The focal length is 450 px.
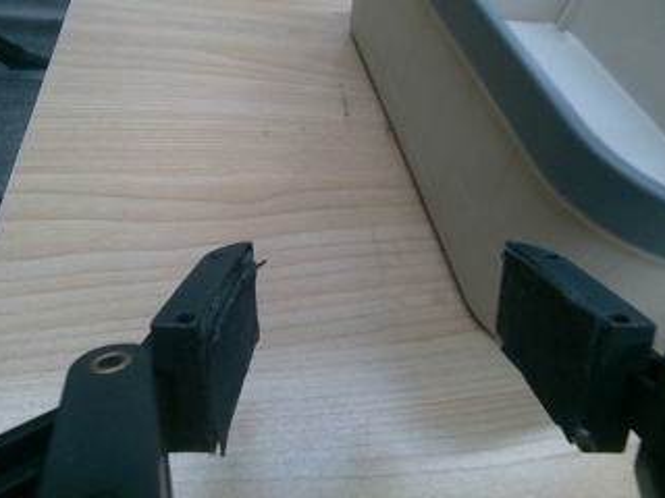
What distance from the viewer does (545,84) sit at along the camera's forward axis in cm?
11.4

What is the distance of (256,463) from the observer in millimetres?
133

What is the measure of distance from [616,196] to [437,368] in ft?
0.278

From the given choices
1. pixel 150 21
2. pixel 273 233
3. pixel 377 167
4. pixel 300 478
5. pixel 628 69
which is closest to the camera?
pixel 300 478

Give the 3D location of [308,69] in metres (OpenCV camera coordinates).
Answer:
(-0.014, -0.104, 0.259)

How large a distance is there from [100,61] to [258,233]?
0.139 m

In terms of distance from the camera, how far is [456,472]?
0.140 m

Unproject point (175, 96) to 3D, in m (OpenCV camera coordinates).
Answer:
(-0.079, -0.077, 0.227)

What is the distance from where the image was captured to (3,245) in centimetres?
16.2

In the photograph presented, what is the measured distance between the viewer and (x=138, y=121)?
21.2 centimetres

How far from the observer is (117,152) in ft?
0.650

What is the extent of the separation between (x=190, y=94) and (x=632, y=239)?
205 millimetres

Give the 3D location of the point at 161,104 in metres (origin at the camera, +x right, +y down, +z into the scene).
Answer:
(-0.085, -0.071, 0.222)

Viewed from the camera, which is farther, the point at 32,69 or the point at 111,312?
the point at 32,69

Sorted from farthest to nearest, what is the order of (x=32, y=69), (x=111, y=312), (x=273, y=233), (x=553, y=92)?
(x=32, y=69), (x=273, y=233), (x=111, y=312), (x=553, y=92)

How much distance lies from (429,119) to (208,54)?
139 mm

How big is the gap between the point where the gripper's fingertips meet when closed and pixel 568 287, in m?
0.047

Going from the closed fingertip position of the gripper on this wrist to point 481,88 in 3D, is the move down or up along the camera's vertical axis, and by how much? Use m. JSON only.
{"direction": "up", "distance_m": 0.059}

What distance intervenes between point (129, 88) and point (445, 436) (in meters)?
0.214

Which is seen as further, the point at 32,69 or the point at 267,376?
the point at 32,69

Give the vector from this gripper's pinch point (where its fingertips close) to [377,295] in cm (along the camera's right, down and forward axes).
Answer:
(0.8, 1.1, 6.1)

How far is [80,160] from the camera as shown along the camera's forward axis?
19.2cm

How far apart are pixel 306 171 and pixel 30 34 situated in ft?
3.952

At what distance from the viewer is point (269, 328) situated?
0.524 ft

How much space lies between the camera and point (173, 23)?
265mm

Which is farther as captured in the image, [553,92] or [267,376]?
[267,376]

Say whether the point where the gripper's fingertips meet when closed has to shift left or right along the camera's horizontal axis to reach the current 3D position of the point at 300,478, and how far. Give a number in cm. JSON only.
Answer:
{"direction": "left", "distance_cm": 1.9}
